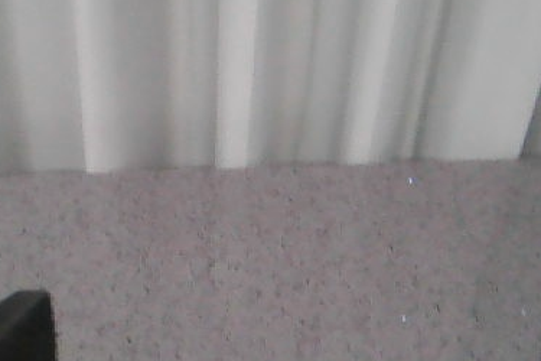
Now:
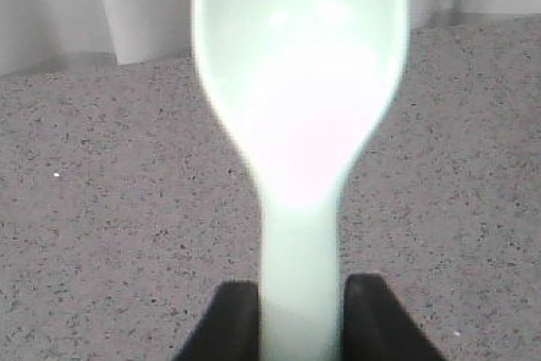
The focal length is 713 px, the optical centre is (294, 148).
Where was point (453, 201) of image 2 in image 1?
[411, 314]
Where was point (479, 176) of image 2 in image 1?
[437, 293]
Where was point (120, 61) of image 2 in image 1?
[88, 169]
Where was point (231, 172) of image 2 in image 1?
[187, 273]
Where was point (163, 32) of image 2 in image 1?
[134, 146]
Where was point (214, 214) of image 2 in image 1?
[165, 311]
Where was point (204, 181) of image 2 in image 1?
[158, 280]
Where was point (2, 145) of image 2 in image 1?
out of view
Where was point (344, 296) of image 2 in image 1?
on the gripper
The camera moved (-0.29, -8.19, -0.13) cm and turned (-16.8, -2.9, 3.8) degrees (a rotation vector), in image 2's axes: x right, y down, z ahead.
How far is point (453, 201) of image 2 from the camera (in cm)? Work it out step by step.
In image 1: (411, 314)
Lens distortion: small
Without the rotation = (411, 314) rotated by (16.8, 2.9, -3.8) degrees = (449, 93)
Parallax in y = 93 - 201 = -108 px
Pixels from centre = 93 - 148 = -55 px
Depth = (focal length * move down - pixels from centre * move ahead) / parallax = (713 * (-8.19) - (-55) * (-0.13)) / (-108) = (-5839.47 - 7.15) / (-108) = -5846.62 / (-108) = 54.1 cm
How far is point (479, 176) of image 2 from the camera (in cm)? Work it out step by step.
In image 1: (437, 293)
Lens distortion: small
Without the rotation = (437, 293) rotated by (16.8, 2.9, -3.8) degrees = (475, 71)
Parallax in y = 71 - 176 = -105 px
Pixels from centre = 71 - 148 = -77 px
Depth = (focal length * move down - pixels from centre * move ahead) / parallax = (713 * (-8.19) - (-77) * (-0.13)) / (-105) = (-5839.47 - 10.01) / (-105) = -5849.48 / (-105) = 55.7 cm
